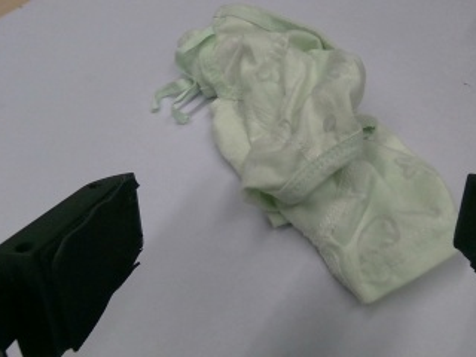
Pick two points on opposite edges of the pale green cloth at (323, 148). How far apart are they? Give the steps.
Real size ≈ 19.4 cm
Edge pixels: (204, 30), (439, 262)
Apparent size = √((439 - 204)² + (262 - 30)²) = 330 px
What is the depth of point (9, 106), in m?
0.229
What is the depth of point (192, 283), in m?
0.156
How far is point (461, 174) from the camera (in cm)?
18.1
